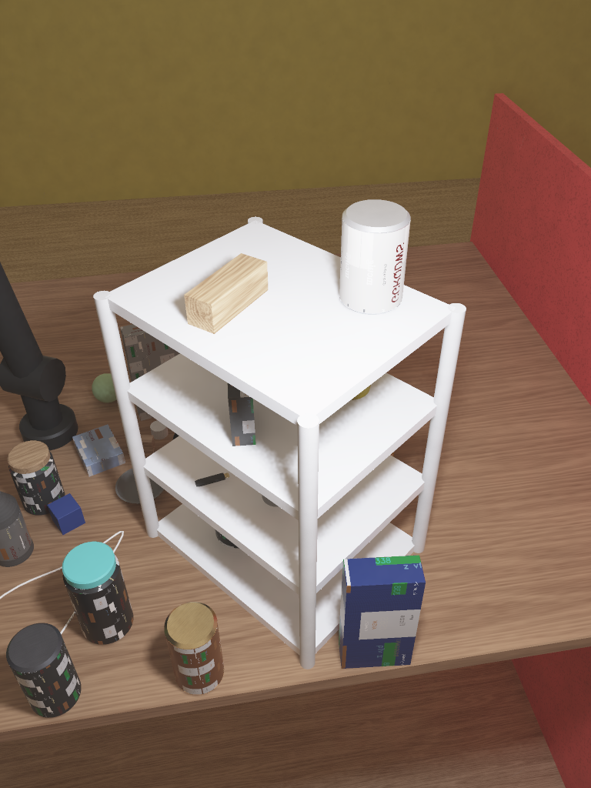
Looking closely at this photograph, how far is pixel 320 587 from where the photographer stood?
0.891 m

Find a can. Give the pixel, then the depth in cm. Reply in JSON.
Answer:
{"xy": [44, 669], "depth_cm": 84.8}

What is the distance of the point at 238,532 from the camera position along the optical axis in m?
0.944

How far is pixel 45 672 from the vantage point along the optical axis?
851 mm

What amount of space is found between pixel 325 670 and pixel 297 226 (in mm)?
3110

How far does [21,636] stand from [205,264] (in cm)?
51.3

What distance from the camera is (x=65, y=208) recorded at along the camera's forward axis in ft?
13.089

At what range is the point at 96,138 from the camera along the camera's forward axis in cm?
383.4

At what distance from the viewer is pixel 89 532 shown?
1148mm

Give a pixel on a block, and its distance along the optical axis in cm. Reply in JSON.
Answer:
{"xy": [226, 293], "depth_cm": 78.5}

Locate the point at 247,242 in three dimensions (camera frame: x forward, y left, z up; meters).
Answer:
(0.952, 0.064, 0.203)

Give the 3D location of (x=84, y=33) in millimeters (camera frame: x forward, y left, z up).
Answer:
(3502, 1037, 1770)

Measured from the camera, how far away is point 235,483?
1.010 m

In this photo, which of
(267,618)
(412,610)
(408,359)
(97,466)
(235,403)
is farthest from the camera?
(408,359)

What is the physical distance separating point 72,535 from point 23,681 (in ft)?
1.021

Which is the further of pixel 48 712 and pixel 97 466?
pixel 97 466

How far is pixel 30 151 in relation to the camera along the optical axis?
3.839m

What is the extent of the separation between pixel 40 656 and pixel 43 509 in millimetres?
349

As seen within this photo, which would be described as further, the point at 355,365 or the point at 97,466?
the point at 97,466
